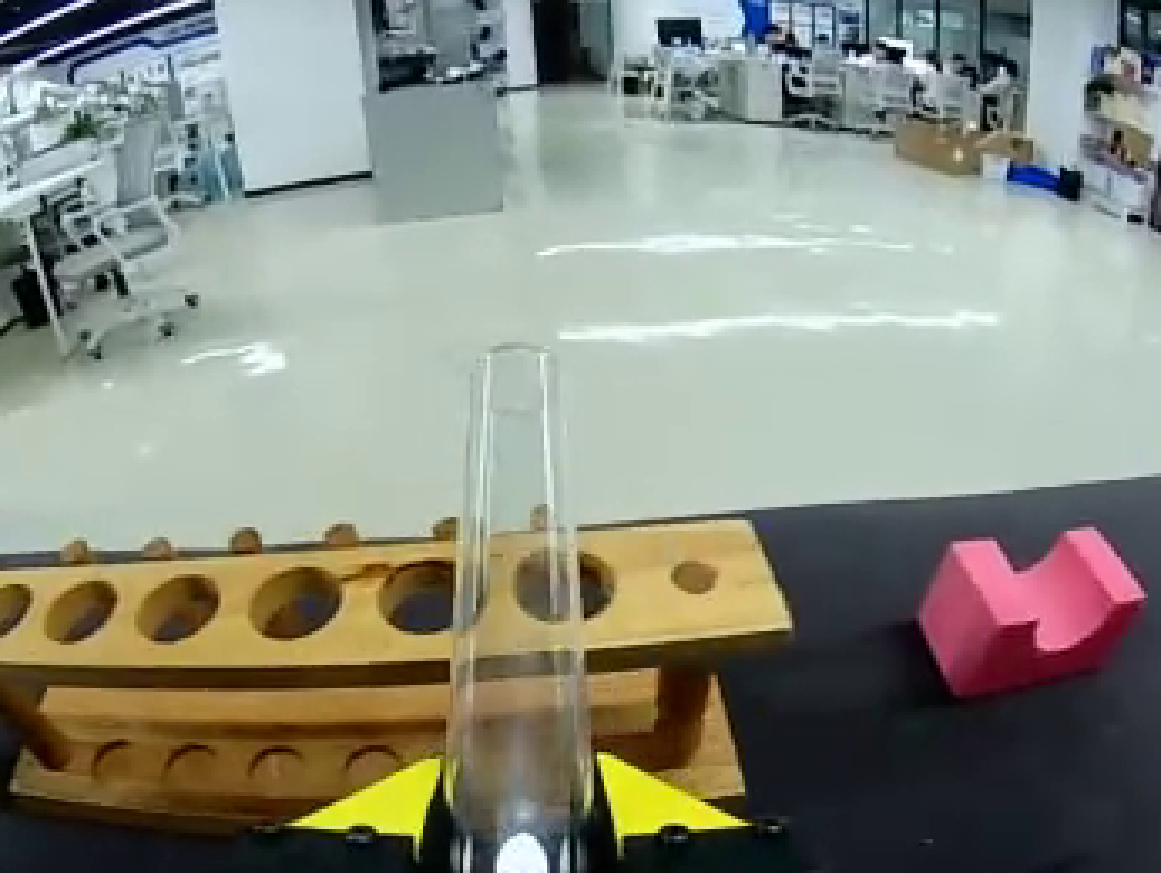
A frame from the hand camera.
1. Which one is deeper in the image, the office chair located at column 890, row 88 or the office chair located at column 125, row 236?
the office chair located at column 890, row 88
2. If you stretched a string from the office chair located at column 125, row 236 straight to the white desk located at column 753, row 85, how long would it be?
roughly 5021 mm
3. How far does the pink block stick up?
roughly 39 mm
